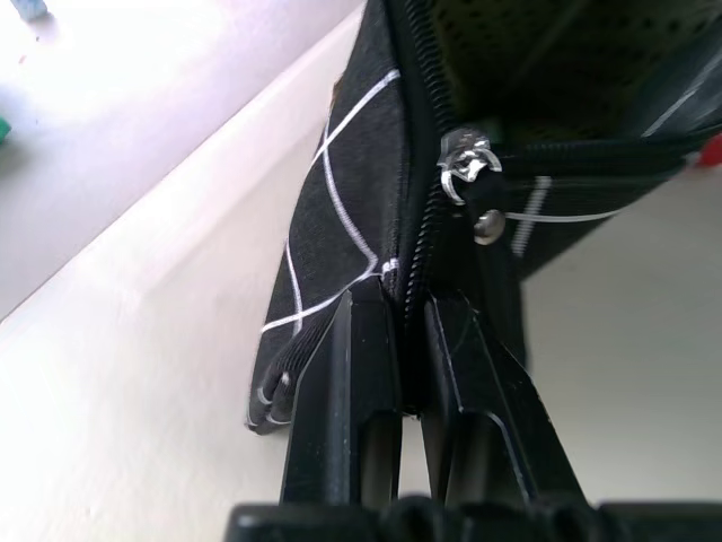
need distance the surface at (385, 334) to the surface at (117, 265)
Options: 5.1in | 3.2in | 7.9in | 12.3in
7.9in

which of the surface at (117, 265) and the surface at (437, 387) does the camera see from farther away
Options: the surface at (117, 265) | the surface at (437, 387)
the surface at (117, 265)

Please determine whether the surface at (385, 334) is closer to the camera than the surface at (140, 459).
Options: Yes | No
Yes

